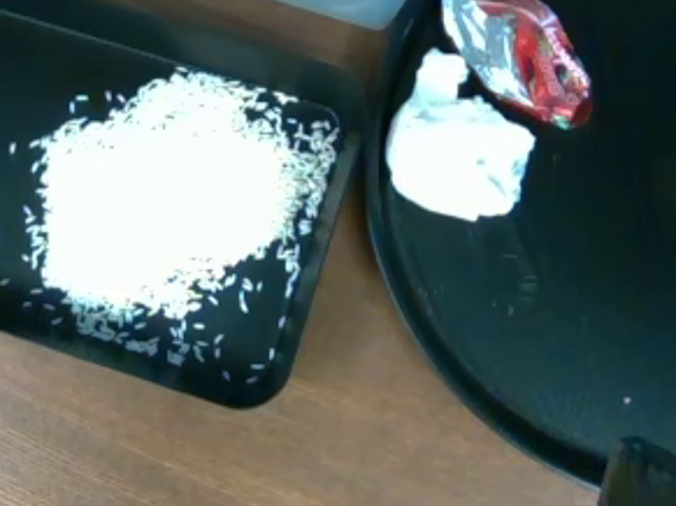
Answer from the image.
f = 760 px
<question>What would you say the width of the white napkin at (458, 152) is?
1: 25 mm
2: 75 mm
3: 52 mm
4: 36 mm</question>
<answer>2</answer>
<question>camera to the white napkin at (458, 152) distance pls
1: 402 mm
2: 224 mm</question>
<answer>1</answer>
